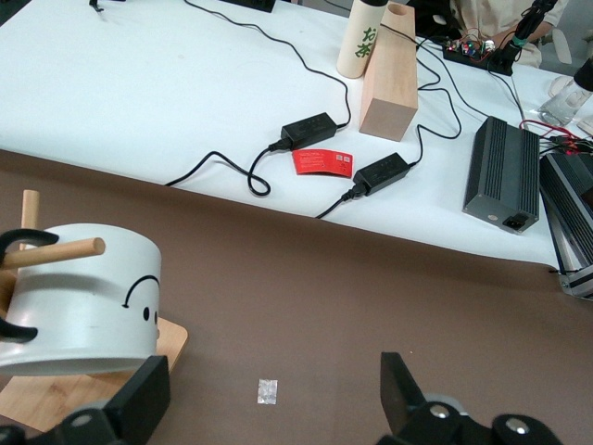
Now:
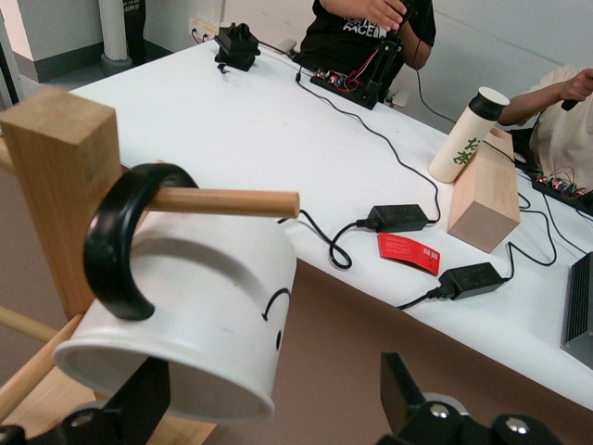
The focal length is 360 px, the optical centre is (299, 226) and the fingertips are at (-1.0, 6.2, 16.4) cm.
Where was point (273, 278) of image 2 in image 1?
[128, 276]
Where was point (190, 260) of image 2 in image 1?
[55, 288]
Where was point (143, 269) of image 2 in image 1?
[23, 304]
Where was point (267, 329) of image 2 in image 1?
[130, 313]
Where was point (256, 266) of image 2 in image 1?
[108, 274]
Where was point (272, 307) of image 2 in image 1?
[131, 296]
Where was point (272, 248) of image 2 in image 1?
[122, 255]
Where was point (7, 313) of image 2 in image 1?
out of view
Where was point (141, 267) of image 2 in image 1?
[22, 302]
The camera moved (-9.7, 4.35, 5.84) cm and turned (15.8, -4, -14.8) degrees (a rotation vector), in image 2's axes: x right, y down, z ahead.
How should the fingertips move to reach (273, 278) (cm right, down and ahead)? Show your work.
Same point in image 1: (128, 276)
Lens distortion: small
With the camera's turn undone = (128, 276) rotated by (-15.8, 4, 14.8) degrees = (128, 334)
Disparity in x = 128 - 273 = -145 px
Pixels from centre = 128 - 299 = -171 px
Depth = (focal length * move right - pixels from centre * move ahead) / disparity = (360 * (-9.7) - (-171) * 5.84) / (-145) = (-3492 - (-998.64)) / (-145) = -2493.36 / (-145) = 17.2 cm
Right of the camera = (x - centre x) * depth / focal length = (273 - 299) * 17.2 / 360 = -1.2 cm
Down from the camera = (y - centre y) * depth / focal length = (278 - 226) * 17.2 / 360 = 2.5 cm
Offset = (right, down, depth) - fingertips = (-1.2, 2.5, 17.2) - (-1.0, 6.2, 16.4) = (-0.2, -3.7, 0.8) cm
Between the fingers? no
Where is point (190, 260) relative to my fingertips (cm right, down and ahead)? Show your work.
Same point in image 1: (55, 288)
Lens distortion: small
With the camera's turn undone = (55, 288) rotated by (-15.8, 4, 14.8) degrees = (56, 326)
Disparity in x = 56 - 190 = -134 px
Pixels from centre = 56 - 299 = -243 px
Depth = (focal length * move right - pixels from centre * move ahead) / disparity = (360 * (-9.7) - (-243) * 5.84) / (-134) = (-3492 - (-1419.12)) / (-134) = -2072.88 / (-134) = 15.5 cm
Right of the camera = (x - centre x) * depth / focal length = (190 - 299) * 15.5 / 360 = -4.7 cm
Down from the camera = (y - centre y) * depth / focal length = (260 - 226) * 15.5 / 360 = 1.5 cm
Offset = (right, down, depth) - fingertips = (-4.7, 1.5, 15.5) - (-1.0, 6.2, 16.4) = (-3.7, -4.7, -0.9) cm
Between the fingers? no
